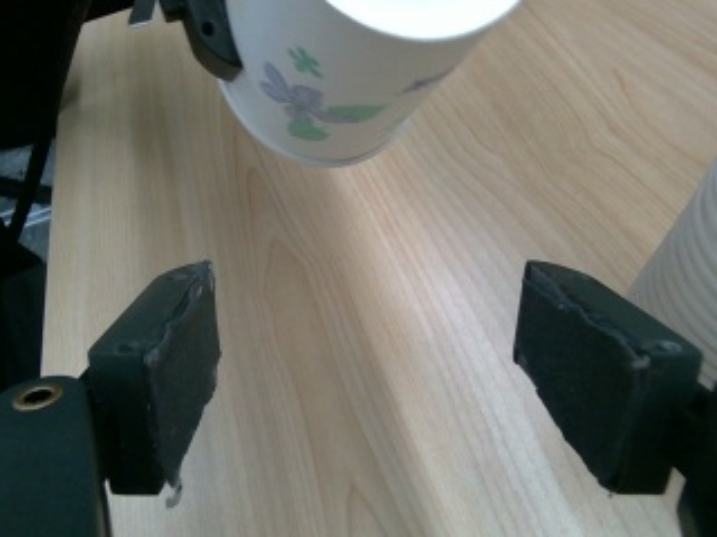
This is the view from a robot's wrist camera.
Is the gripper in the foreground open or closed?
The gripper is open.
How far away does the cup at pixel column 348, row 77 sit from the point where this was shot? Tell me briefly.
Roughly 9.8 cm from the viewpoint.
How much distance lies between the spot at pixel column 274, row 267 and the spot at pixel column 278, row 408, point to point? Answer in a sentence.
My estimate is 7.3 cm.
16 cm: is the spot at pixel column 686, row 191 farther than that from the camera?
yes
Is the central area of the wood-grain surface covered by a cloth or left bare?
The central area of the surface is bare.
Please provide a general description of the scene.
The view shows a light wood-grain surface with two dark gripper fingers in the foreground. A white cup decorated with green and purple floral motifs appears near the top, next to a dark mechanical part. A pale, ridged object is partly visible at the right edge.
how far between the cup at pixel column 348, row 77 and the spot at pixel column 686, row 191
Answer in a sentence.
That's roughly 21.7 cm.
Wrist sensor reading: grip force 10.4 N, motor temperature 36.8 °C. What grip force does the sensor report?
10.4 N
